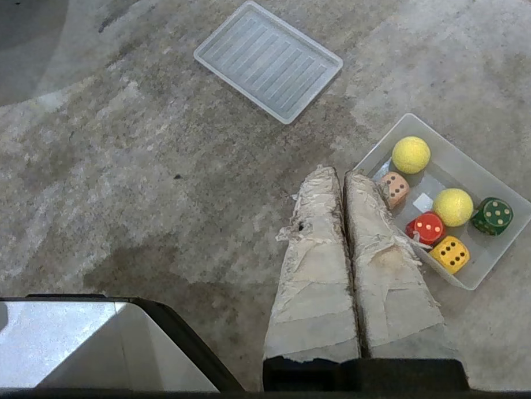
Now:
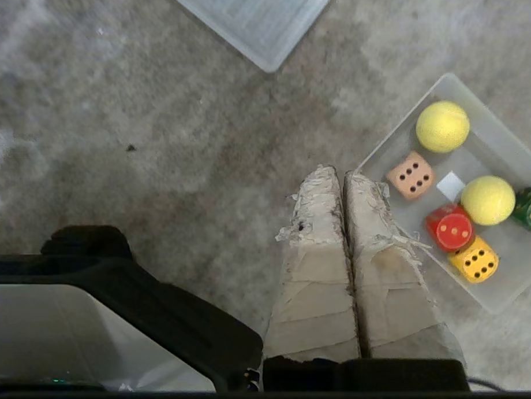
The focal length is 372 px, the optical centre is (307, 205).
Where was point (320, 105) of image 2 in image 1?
[321, 147]
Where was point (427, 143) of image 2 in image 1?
[401, 166]
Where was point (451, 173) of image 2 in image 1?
[423, 194]
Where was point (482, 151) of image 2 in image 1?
[445, 178]
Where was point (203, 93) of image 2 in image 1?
[237, 140]
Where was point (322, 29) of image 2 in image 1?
[323, 100]
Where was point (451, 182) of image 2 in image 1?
[423, 200]
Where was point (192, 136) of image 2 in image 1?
[225, 168]
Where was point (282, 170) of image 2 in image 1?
[292, 193]
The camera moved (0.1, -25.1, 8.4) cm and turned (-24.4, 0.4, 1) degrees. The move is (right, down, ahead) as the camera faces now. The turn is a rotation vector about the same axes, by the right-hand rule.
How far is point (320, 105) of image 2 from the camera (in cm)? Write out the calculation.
Match in image 1: (321, 147)
Lens distortion: small
Without the rotation = (321, 147) rotated by (24.4, -0.4, -1) degrees = (318, -39)
Shift in y = -39 − 105 = -144 px
Pixels from centre = -39 − 205 = -244 px
Depth = (focal length × move down − pixels from centre × move ahead) / shift = (372 × (-25.1) − (-244) × 8.4) / (-144) = (-9337.2 − (-2049.6)) / (-144) = -7287.6 / (-144) = 50.6 cm
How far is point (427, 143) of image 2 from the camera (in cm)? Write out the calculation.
Match in image 1: (401, 166)
Lens distortion: small
Without the rotation = (401, 166) rotated by (24.4, -0.4, -1) degrees = (410, -15)
Shift in y = -15 − 143 = -158 px
Pixels from centre = -15 − 205 = -220 px
Depth = (focal length × move down − pixels from centre × move ahead) / shift = (372 × (-25.1) − (-220) × 8.4) / (-158) = (-9337.2 − (-1848)) / (-158) = -7489.2 / (-158) = 47.4 cm
